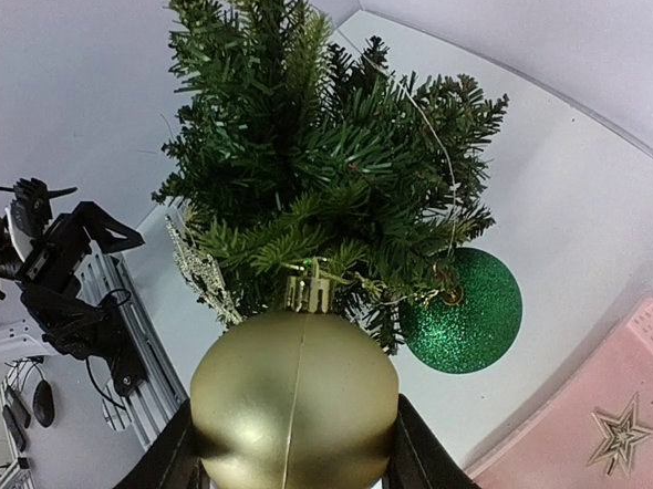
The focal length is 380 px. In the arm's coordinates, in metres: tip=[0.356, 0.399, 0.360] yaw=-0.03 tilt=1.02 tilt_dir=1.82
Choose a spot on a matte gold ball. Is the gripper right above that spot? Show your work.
Matte gold ball: at (296, 402)
Spot straight below the gripper: (429, 405)
Error right in the picture ≈ 0.013 m, after correcting for the viewing angle (in raw pixels, the point is left of the landing spot)
Error up in the picture ≈ 0.003 m
Picture right, in the arm's axes = (cos(yaw), sin(yaw)) = (cos(-0.03), sin(-0.03)) = (1.000, -0.030)
Picture up, in the arm's axes = (-sin(yaw), cos(yaw)) = (0.030, 1.000)
Move = error right * picture right + error up * picture up = 0.013 * (1.000, -0.030) + 0.003 * (0.030, 1.000) = (0.013, 0.003) m
Goal = tip + move = (0.356, 0.399) + (0.013, 0.003) = (0.369, 0.402) m
Length of the move = sqrt(0.013^2 + 0.003^2) = 0.013 m
Lined up (within 0.02 m)? 0.013 < 0.02, so yes
